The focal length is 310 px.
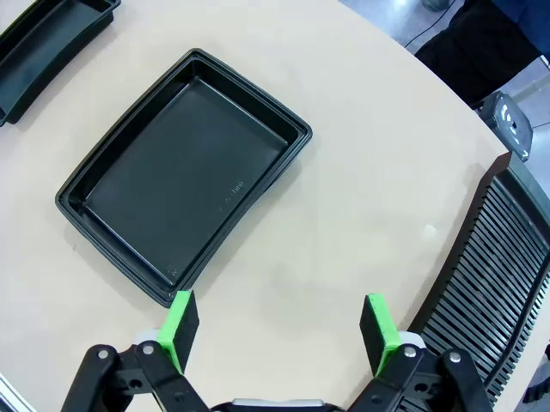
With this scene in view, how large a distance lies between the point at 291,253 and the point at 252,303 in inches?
2.18

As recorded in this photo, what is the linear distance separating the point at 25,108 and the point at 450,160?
0.482 m

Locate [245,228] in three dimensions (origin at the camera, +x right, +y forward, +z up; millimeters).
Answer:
(-25, 265, -12)

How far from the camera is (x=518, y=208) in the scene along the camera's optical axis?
292mm

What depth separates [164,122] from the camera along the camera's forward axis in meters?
0.264

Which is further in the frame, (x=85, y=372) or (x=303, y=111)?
(x=303, y=111)

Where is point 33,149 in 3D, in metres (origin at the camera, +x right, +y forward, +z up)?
(-0.246, 0.242, 0.066)

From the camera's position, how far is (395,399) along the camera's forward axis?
0.231 feet

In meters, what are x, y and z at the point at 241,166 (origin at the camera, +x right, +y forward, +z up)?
(-0.029, 0.271, 0.042)

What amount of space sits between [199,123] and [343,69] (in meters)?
0.168

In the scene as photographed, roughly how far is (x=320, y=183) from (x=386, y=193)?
6.9cm

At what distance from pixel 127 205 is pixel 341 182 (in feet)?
0.647

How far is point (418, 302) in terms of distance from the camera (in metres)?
0.279

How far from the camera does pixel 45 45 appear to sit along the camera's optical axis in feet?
0.841

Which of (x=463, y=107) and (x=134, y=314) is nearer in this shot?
(x=134, y=314)

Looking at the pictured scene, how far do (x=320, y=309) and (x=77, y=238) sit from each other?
0.230 meters

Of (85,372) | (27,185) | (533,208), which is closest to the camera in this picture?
(85,372)

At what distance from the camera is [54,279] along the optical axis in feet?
0.752

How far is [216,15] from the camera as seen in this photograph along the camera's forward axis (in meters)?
0.295

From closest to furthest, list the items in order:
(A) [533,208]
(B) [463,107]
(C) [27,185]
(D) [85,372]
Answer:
(D) [85,372]
(C) [27,185]
(A) [533,208]
(B) [463,107]

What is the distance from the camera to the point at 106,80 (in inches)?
10.41

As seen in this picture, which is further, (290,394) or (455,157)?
(455,157)

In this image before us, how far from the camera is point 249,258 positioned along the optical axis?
26.1 cm
